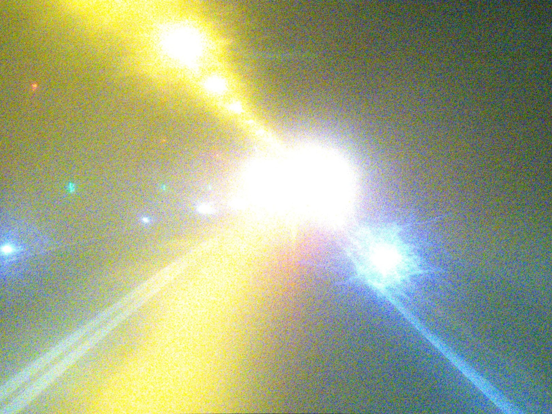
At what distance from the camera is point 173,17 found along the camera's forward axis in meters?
25.1

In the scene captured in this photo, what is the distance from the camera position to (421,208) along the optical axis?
30145 millimetres

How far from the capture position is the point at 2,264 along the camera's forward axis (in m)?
22.3

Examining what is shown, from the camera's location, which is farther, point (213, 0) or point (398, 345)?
point (213, 0)

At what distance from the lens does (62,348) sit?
1083 centimetres

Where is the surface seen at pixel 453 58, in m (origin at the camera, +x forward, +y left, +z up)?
(21.69, -3.25, 2.70)

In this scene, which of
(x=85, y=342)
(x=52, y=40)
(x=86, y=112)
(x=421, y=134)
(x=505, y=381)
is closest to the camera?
(x=505, y=381)

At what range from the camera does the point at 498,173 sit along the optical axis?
1869 cm

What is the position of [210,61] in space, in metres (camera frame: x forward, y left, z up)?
(33.50, 1.85, 4.09)

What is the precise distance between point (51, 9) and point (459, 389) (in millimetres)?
16519

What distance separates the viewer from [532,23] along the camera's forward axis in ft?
49.5

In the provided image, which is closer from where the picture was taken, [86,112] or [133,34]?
[133,34]

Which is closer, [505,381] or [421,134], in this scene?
[505,381]

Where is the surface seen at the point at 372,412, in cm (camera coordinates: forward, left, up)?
(810, -66, -140)

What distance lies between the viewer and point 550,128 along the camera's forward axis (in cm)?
1483

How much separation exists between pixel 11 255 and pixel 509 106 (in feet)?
36.8

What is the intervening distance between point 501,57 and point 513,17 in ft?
4.93

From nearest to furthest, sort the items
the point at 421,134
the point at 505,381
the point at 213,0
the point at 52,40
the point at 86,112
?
the point at 505,381 < the point at 213,0 < the point at 52,40 < the point at 421,134 < the point at 86,112

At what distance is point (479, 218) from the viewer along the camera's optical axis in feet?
65.7

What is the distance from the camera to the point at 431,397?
863 centimetres

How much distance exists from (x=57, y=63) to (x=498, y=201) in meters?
16.5

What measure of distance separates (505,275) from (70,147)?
2304 centimetres

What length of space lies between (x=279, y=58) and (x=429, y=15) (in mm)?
11488
